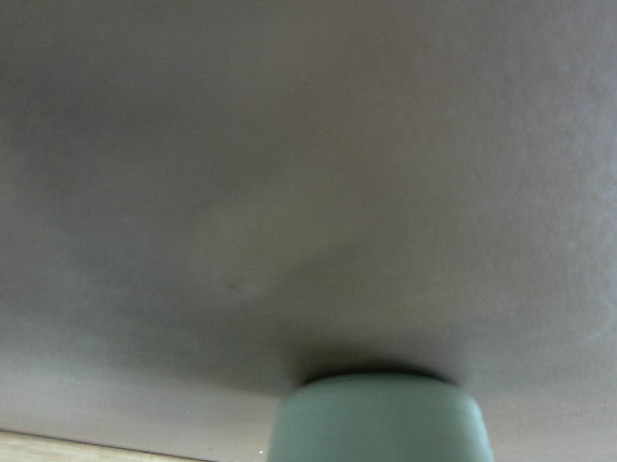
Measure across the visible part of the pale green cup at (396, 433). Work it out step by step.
Actual size ≈ 5.4 cm
Edges: (273, 433), (485, 433)
Size in the image = 485 - 273 = 212 px
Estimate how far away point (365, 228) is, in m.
0.069
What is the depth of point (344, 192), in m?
0.062
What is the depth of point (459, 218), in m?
0.066
